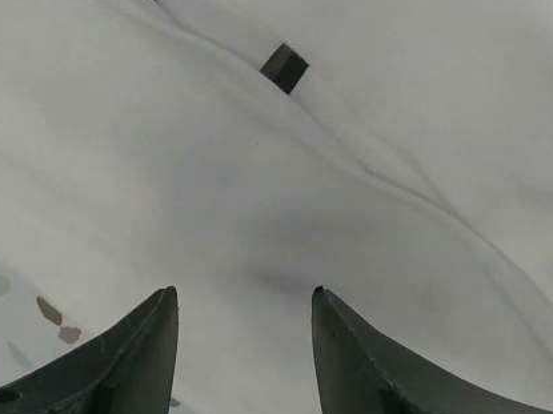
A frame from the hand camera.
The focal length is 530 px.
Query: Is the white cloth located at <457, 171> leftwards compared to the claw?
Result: no
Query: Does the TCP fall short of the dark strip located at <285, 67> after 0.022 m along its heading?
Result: yes
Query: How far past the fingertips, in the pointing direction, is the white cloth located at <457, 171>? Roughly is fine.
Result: 0.03 m
